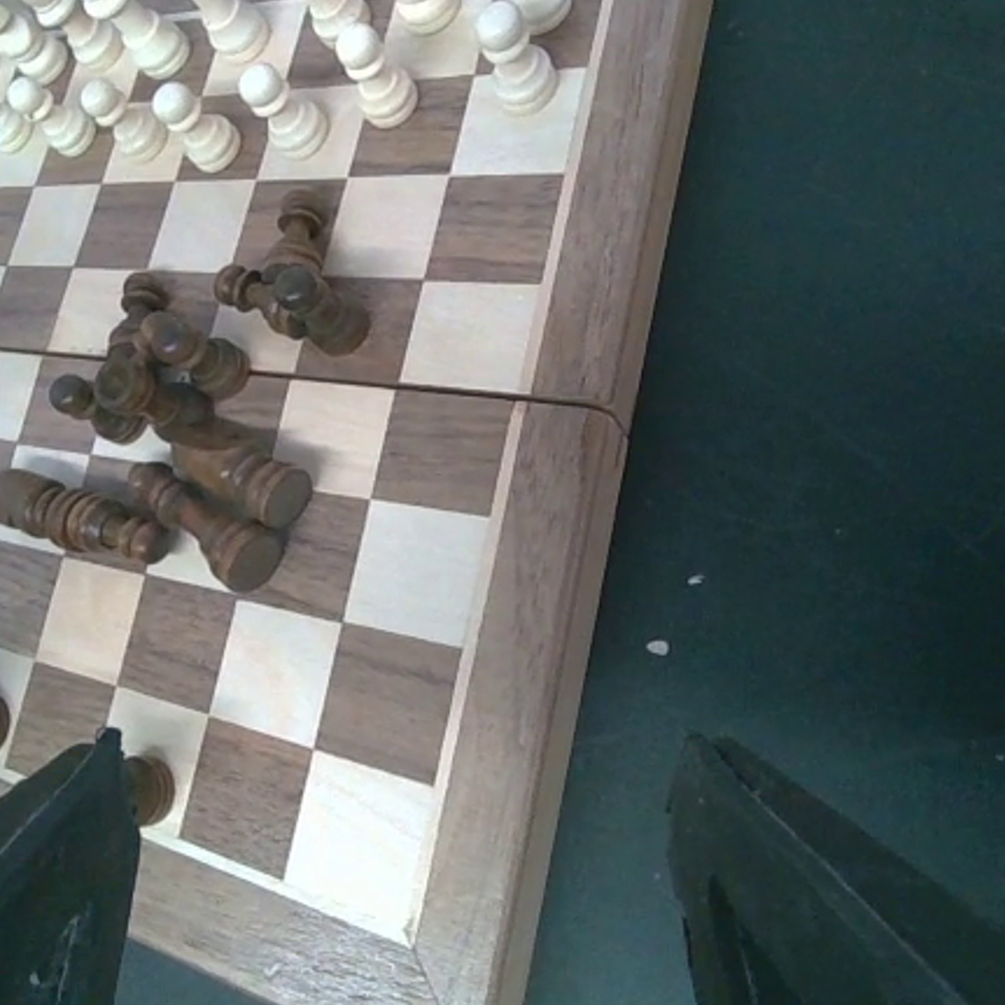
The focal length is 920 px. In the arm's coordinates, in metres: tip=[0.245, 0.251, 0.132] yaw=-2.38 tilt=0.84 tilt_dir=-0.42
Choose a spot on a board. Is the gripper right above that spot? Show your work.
Board: pixel (362, 721)
Where the gripper would land: (622, 777)
Gap right in the picture ≈ -0.053 m
Gap up in the picture ≈ 0.013 m
Picture right, in the arm's axes = (cos(yaw), sin(yaw)) = (cos(-2.38), sin(-2.38)) = (-0.724, -0.690)
Picture up, in the arm's axes = (-sin(yaw), cos(yaw)) = (0.690, -0.724)
Move = gap right * picture right + gap up * picture up = -0.053 * (-0.724, -0.690) + 0.013 * (0.690, -0.724) = (0.047, 0.027) m
Goal = tip + move = (0.245, 0.251) + (0.047, 0.027) = (0.292, 0.278) m
Length of the move = sqrt(0.047^2 + 0.027^2) = 0.054 m
Lined up (within 0.02 m)? 0.054 >= 0.02, so no
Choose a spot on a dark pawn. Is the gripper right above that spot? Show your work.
Dark pawn: pixel (241, 551)
Where the gripper would land: (622, 777)
Gap right in the picture ≈ -0.076 m
Gap up in the picture ≈ 0.051 m
Picture right, in the arm's axes = (cos(yaw), sin(yaw)) = (cos(-2.38), sin(-2.38)) = (-0.724, -0.690)
Picture up, in the arm's axes = (-sin(yaw), cos(yaw)) = (0.690, -0.724)
Move = gap right * picture right + gap up * picture up = -0.076 * (-0.724, -0.690) + 0.051 * (0.690, -0.724) = (0.090, 0.016) m
Goal = tip + move = (0.245, 0.251) + (0.090, 0.016) = (0.335, 0.267) m
Length of the move = sqrt(0.090^2 + 0.016^2) = 0.091 m
Lined up (within 0.02 m)? 0.091 >= 0.02, so no
